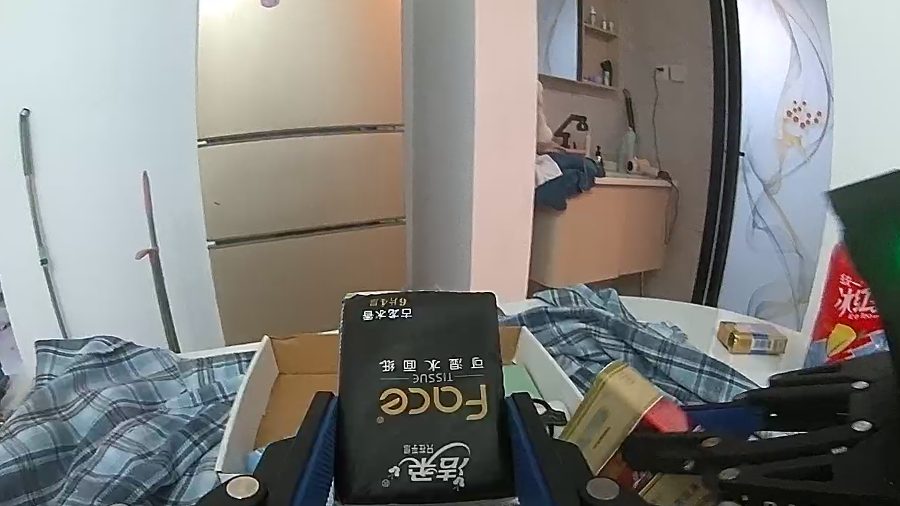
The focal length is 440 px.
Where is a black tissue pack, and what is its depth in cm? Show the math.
Location: (421, 401)
Edge pixels: (338, 399), (504, 396)
Size in the image = sqrt((504 - 338)^2 + (399 - 396)^2) = 166 px
True size ≈ 4.4 cm
Depth = focal length * true size / size in the image = 440 * 4.4 / 166 = 11.7 cm
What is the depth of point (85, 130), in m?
1.118
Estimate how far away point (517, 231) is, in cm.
144.4
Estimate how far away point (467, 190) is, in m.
1.365
